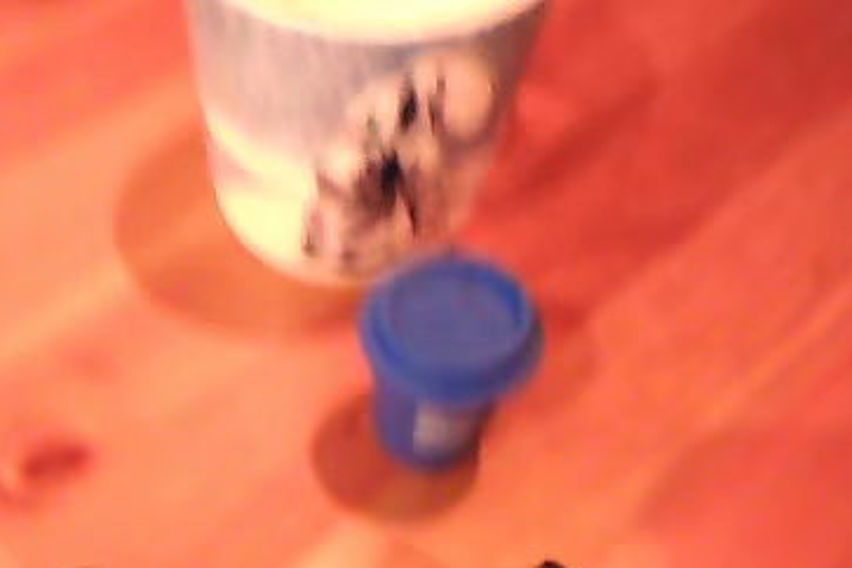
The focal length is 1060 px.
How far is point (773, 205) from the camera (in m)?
0.285
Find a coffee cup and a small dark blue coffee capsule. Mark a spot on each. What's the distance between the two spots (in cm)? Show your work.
Coffee cup: pixel (364, 34), depth: about 20.1 cm
Small dark blue coffee capsule: pixel (444, 357), depth: about 20.4 cm
Gap in the image plane: about 6.3 cm
Depth gap = 20.4 - 20.1 = 0.3 cm
Straight-line distance = sqrt(gap in the image plane^2 + depth gap^2) = sqrt(6.3^2 + 0.3^2) = 6.3 cm
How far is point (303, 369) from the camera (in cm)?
25.1
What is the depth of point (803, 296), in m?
0.267
